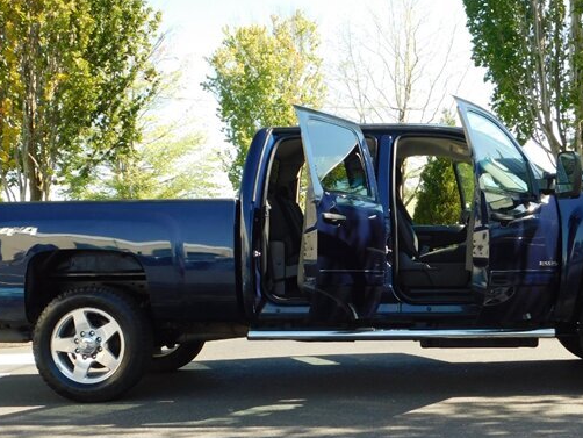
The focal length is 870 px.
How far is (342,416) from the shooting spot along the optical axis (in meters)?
5.84

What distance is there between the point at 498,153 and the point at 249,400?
2.63 meters

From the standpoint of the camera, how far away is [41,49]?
18.2 m

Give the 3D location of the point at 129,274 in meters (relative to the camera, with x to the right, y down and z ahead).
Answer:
(-1.27, 0.44, 6.88)

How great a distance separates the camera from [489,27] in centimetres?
1978

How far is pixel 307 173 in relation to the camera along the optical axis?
647cm

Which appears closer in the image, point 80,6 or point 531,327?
point 531,327

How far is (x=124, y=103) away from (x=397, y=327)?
604 inches

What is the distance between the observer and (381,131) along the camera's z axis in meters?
6.78

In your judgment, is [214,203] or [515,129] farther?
[515,129]

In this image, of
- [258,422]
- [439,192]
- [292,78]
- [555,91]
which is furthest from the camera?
[292,78]

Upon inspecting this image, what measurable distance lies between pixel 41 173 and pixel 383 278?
14586 mm

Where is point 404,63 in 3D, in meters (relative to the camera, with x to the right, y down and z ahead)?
(4.36, -5.98, 33.48)

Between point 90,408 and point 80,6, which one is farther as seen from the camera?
point 80,6

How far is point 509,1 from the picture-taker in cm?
1917

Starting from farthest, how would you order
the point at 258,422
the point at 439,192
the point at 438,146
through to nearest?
the point at 439,192
the point at 438,146
the point at 258,422

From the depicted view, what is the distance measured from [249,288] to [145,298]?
116cm

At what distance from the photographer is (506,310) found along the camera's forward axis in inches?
248

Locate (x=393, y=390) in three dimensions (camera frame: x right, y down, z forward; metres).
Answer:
(0.80, 1.35, 6.75)

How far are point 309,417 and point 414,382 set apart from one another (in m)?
1.54

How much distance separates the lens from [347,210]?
6.21 meters

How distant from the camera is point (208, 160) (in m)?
39.9

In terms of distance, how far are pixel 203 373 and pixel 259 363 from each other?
0.71 m
